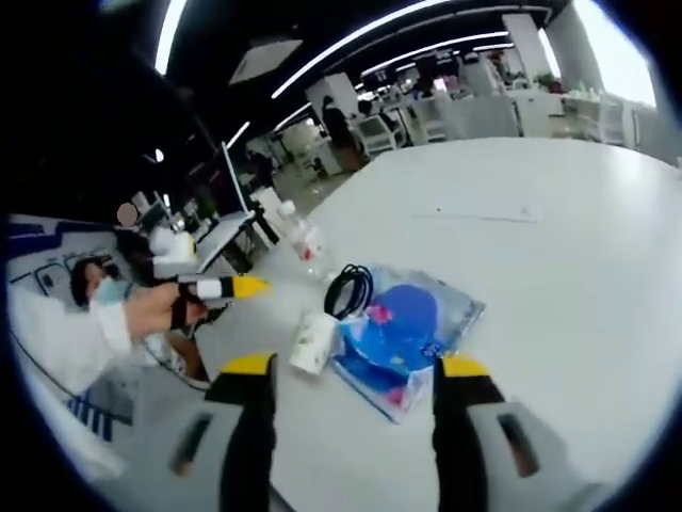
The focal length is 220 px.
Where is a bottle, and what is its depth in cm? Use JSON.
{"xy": [306, 239], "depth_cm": 40.0}
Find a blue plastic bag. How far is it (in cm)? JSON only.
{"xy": [416, 319], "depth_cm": 28.1}
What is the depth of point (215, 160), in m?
0.59
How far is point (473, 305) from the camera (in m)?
0.25
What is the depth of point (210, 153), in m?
0.61
